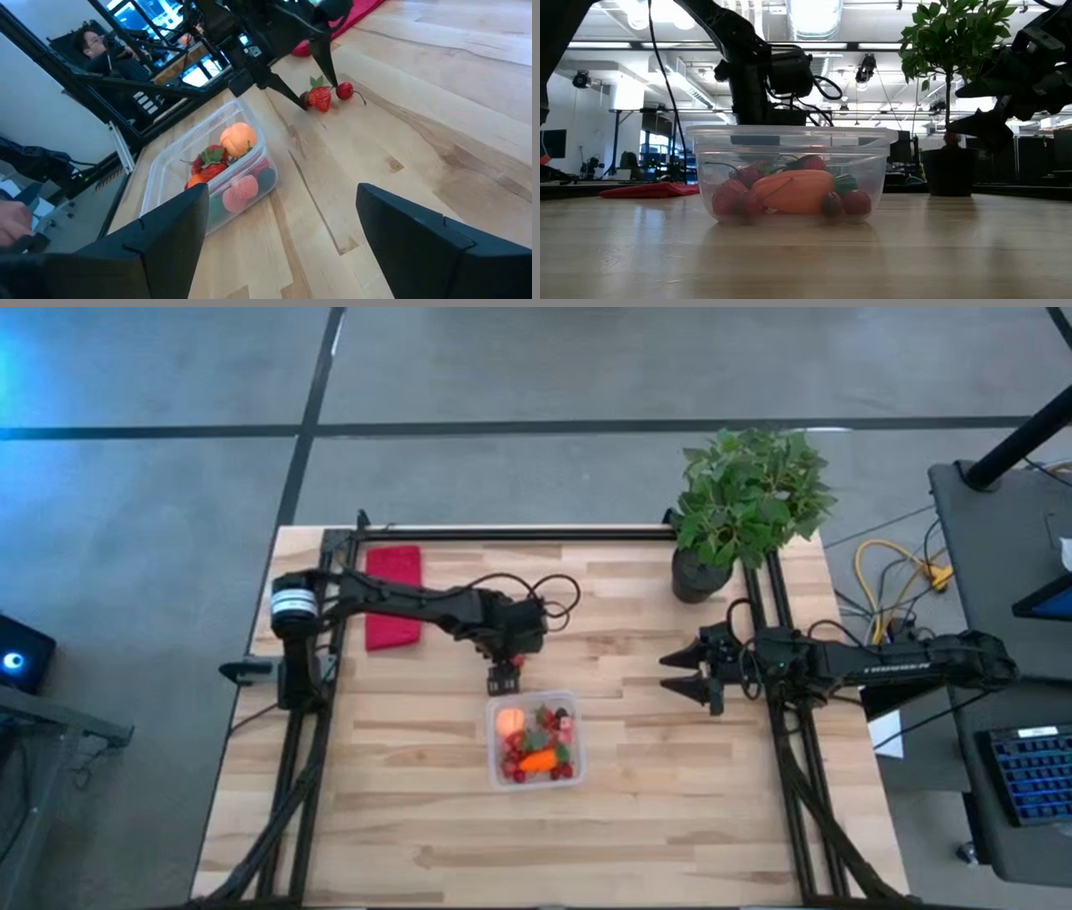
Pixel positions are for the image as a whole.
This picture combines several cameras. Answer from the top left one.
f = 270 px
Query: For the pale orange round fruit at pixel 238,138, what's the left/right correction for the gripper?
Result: My estimate is 0.048 metres to the left.
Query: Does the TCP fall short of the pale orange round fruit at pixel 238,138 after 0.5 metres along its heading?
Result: No.
